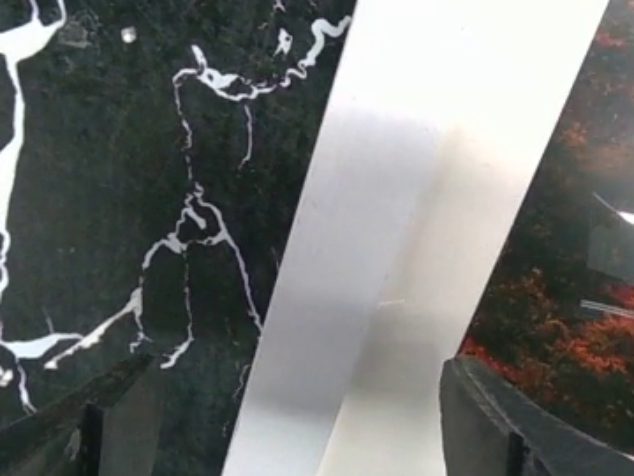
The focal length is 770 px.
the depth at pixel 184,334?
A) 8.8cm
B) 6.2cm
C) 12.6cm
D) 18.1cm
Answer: D
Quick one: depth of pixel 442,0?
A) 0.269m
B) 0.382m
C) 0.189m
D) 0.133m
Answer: D
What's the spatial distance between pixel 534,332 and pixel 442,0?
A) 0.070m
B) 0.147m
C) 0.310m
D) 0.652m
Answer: A
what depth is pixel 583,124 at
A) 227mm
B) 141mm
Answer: B
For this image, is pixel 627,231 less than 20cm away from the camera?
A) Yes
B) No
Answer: A
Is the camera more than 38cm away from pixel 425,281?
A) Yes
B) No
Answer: B
